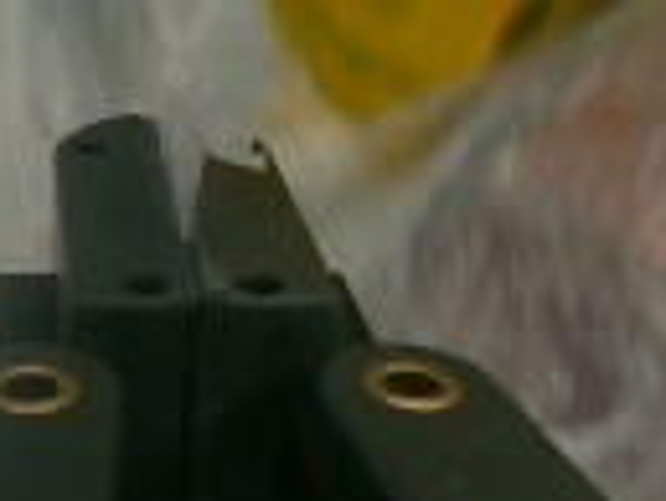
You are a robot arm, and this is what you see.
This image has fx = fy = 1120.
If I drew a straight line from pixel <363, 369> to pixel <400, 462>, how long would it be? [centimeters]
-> 1.0 centimeters
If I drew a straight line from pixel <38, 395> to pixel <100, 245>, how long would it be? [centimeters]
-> 1.7 centimeters
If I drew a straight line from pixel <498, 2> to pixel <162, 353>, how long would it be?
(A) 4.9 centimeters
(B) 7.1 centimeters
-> A
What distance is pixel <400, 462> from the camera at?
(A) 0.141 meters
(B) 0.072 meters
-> B
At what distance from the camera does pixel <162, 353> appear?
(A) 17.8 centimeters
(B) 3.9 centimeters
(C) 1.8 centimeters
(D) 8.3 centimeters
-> D
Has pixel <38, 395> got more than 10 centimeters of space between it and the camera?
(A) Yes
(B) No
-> B
